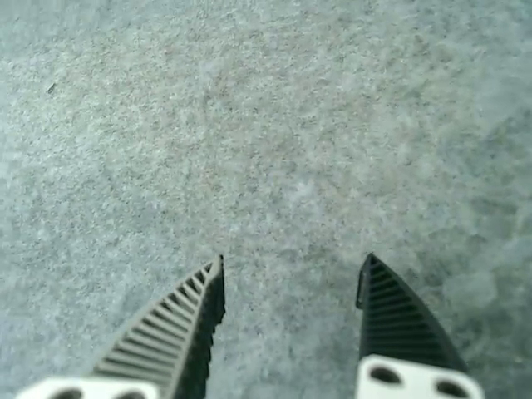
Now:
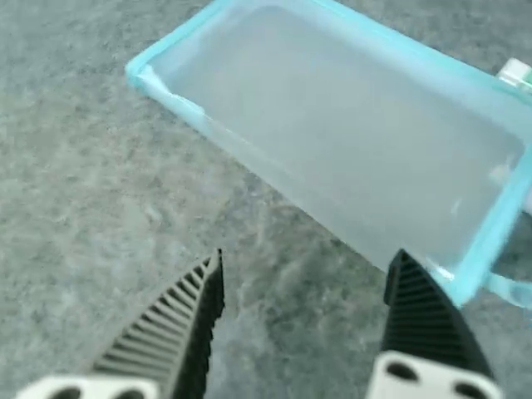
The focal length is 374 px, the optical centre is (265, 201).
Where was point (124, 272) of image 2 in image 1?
[362, 172]
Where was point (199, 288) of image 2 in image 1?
on the gripper
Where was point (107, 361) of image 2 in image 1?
on the gripper
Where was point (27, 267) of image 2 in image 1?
[265, 150]
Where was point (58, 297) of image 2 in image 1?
[291, 183]
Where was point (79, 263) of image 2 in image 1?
[315, 156]
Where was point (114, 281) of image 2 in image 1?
[350, 179]
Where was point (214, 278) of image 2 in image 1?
on the gripper
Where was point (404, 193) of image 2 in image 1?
out of view
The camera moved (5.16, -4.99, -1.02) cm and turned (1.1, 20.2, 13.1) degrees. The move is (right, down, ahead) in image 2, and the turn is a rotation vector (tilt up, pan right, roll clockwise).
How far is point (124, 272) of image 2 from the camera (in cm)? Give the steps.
In image 1: (362, 172)
Lens distortion: small
Corrected for the turn = (362, 172) rotated by (-1.1, -20.2, -13.1) degrees = (221, 174)
Shift in y = 174 − 272 = -98 px
Pixels from centre = 174 − 201 = -27 px
Depth = (focal length × move down − pixels from centre × move ahead) ÷ shift = (374 × (-4.99) − (-27) × (-1.02)) ÷ (-98) = (-1866.26 − 27.54) ÷ (-98) = -1893.8 ÷ (-98) = 19.3 cm
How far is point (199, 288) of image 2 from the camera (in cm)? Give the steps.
In image 1: it moves with the camera, so can't triangulate
Depth ≈ 10.7 cm
